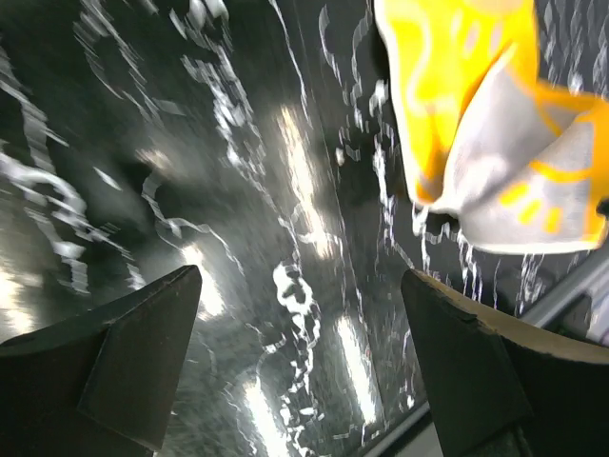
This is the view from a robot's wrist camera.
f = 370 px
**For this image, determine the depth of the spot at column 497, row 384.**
That's 3.1 inches.

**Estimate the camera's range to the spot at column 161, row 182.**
7.8 inches, roughly.

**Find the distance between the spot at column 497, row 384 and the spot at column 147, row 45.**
Around 7.9 inches, point to point.

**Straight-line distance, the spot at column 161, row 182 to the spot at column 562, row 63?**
It's about 16.2 inches.

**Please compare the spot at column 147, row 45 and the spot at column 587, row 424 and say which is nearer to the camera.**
the spot at column 587, row 424

